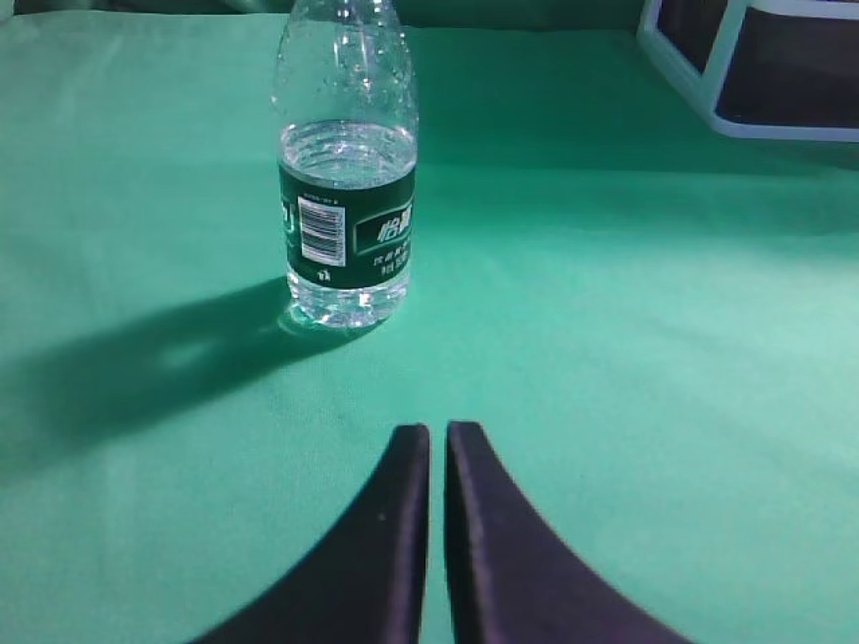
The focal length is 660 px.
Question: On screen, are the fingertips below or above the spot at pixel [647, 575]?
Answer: above

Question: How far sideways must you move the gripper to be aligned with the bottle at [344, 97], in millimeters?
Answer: left 36 millimeters

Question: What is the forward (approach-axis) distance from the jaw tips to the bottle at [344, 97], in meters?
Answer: 0.167 meters

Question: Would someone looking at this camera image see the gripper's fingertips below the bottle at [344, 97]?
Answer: yes

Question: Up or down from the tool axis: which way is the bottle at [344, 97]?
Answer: up

